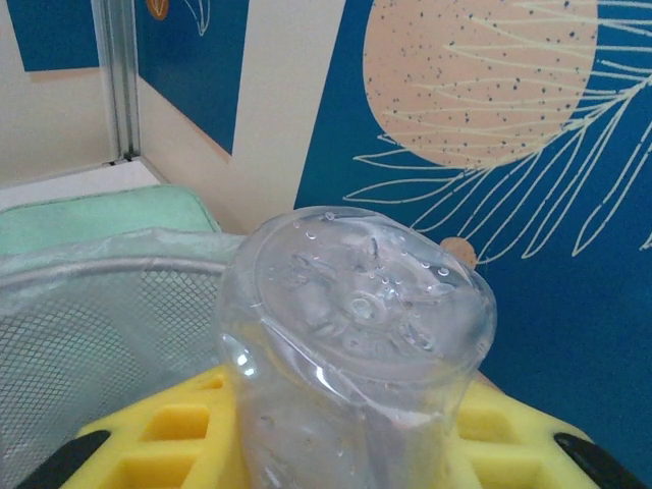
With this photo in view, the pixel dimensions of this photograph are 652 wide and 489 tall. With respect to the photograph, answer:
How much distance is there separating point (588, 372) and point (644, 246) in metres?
0.108

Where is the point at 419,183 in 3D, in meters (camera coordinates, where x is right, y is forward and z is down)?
(0.081, 0.343, -0.052)

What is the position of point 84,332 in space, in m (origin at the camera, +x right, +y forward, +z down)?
(-0.107, 0.177, 0.039)

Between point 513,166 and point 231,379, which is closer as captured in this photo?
point 231,379

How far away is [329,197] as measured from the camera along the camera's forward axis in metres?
0.425

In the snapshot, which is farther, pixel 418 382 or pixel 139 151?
pixel 139 151

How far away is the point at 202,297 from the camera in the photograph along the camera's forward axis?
0.185 metres

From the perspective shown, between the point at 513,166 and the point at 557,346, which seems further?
the point at 557,346

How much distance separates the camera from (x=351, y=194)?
0.402m

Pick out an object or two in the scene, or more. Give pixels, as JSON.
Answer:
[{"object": "close-up clear bottle", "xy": [357, 306]}]

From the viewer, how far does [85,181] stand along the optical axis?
61.2cm

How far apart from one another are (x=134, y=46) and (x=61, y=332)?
57.1cm

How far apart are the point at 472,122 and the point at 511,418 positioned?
0.266 m

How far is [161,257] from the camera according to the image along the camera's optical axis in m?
0.173

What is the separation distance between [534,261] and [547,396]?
0.397 ft

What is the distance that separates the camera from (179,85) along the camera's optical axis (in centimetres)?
55.1

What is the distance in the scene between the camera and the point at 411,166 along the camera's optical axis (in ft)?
1.124

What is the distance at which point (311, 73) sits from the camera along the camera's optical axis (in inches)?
15.02
